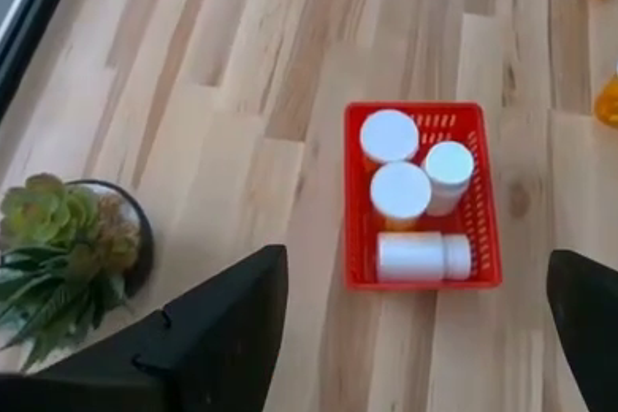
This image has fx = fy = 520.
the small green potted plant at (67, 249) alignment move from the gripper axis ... 212mm to the left, 95mm down
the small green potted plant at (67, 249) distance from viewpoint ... 329mm
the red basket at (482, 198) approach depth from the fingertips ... 278mm
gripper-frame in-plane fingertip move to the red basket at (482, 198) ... 69mm to the right, 90mm down
